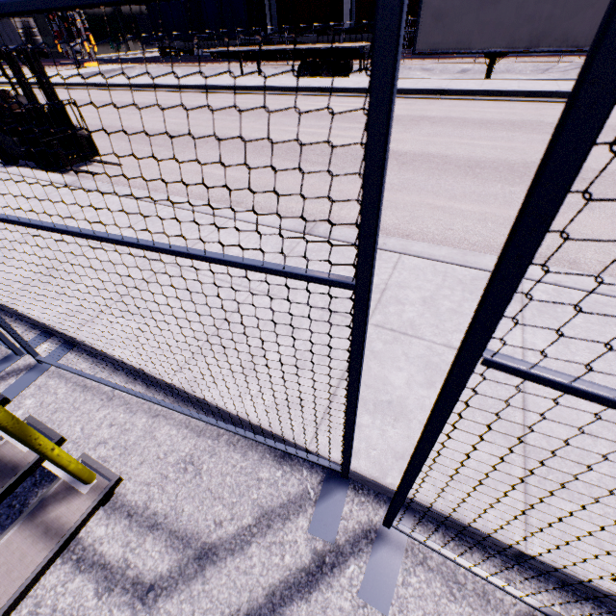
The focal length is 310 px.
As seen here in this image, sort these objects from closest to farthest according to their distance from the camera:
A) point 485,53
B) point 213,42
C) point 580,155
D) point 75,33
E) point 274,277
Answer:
point 580,155
point 274,277
point 485,53
point 213,42
point 75,33

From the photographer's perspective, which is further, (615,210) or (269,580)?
(615,210)

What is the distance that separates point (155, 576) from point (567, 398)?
286 cm

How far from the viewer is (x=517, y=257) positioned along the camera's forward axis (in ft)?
1.77

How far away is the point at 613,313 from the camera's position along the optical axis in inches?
110

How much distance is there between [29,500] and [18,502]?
65mm

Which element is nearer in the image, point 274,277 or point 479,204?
point 274,277

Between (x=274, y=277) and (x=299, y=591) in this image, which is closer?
(x=299, y=591)

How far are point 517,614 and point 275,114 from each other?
42.3 feet

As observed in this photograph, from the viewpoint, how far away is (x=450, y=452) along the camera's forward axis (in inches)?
77.2

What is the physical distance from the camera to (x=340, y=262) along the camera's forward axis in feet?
11.7

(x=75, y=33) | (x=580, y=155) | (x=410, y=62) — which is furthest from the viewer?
(x=75, y=33)

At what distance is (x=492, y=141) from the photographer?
24.7ft

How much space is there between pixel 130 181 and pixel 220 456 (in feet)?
21.9

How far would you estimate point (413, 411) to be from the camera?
2.18 m

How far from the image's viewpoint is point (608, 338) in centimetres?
258

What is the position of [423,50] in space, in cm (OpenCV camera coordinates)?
(541, -1202, 1438)

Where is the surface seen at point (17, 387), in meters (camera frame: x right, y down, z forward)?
(-2.50, 0.68, 2.65)

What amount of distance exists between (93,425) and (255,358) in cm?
132

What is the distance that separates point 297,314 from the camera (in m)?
2.96

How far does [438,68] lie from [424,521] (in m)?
24.0

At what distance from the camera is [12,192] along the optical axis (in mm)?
5742

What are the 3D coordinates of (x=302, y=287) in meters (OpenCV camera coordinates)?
(-0.06, -0.22, 3.27)
